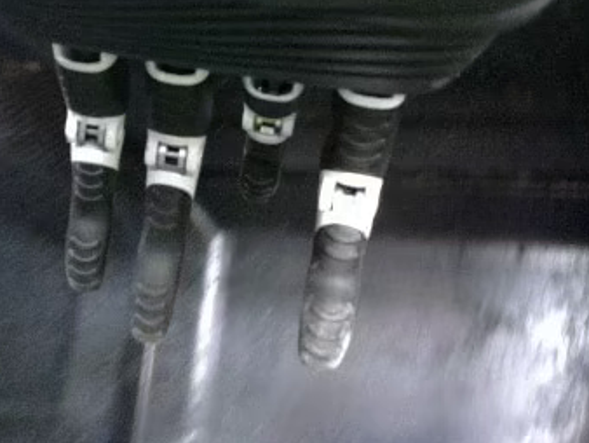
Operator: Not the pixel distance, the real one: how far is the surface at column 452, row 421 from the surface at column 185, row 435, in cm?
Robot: approximately 15.0 centimeters
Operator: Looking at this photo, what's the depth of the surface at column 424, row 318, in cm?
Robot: approximately 34.3 centimeters
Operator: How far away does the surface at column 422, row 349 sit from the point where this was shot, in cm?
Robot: approximately 34.0 centimeters
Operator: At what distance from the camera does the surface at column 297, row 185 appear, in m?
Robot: approximately 0.352 meters
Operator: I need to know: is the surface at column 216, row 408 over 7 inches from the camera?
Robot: yes
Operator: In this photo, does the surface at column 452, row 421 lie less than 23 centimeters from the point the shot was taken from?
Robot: no
